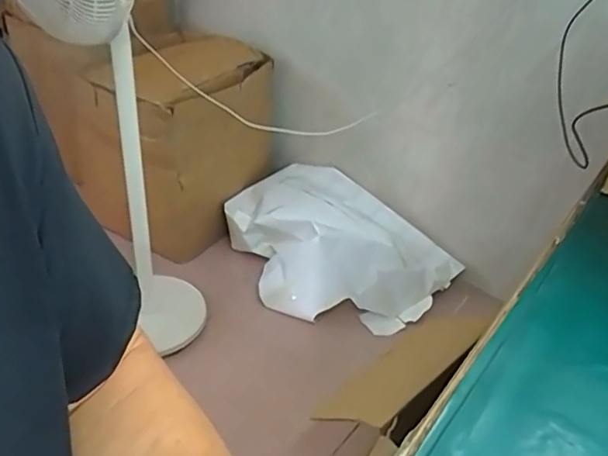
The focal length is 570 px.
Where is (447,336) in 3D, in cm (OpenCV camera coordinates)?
(37.8, 28.6, 152.1)

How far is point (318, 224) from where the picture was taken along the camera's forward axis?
61.82 inches

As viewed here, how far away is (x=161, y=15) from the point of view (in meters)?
1.993

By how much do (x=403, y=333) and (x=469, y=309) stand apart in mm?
207

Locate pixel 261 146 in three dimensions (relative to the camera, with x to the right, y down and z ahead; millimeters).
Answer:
(-120, -232, 1626)

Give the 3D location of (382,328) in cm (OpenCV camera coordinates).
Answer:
(21.7, 27.8, 158.8)

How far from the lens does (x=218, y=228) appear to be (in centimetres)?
181.8

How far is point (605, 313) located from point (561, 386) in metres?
0.124

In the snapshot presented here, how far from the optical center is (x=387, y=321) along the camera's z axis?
1610 millimetres

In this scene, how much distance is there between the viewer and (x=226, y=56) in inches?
64.51

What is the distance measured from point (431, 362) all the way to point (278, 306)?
1.441 feet

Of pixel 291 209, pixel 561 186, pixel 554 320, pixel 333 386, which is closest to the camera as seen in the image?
pixel 554 320

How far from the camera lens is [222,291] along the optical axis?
1717mm

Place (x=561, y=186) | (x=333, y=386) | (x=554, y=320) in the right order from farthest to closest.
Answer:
(x=333, y=386), (x=561, y=186), (x=554, y=320)

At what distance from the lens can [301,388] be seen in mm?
1500

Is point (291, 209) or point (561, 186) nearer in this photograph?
point (561, 186)

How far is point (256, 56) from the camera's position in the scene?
68.08 inches

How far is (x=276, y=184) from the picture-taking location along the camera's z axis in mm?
1775

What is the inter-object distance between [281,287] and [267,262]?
0.099 m

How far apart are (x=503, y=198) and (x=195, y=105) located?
86.3 centimetres

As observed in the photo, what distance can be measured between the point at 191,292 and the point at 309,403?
0.423 metres

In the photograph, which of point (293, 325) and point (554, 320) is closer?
point (554, 320)

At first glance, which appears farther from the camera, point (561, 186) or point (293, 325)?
point (293, 325)
